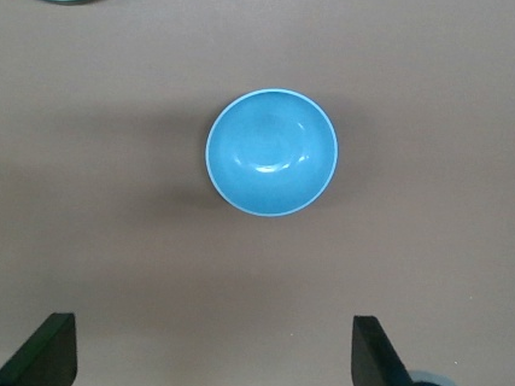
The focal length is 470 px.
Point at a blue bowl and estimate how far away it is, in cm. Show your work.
Pixel: (273, 148)
Edge pixels: (206, 153), (337, 153)
Apparent size = 337 - 206 = 131 px
Physical size: about 13.6 cm
Distance from the camera = focal length * physical size / apparent size = 470 * 13.6 / 131 = 48.8 cm
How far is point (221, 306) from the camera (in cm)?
57.5
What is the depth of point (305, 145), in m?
0.512
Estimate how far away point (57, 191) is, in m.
0.522
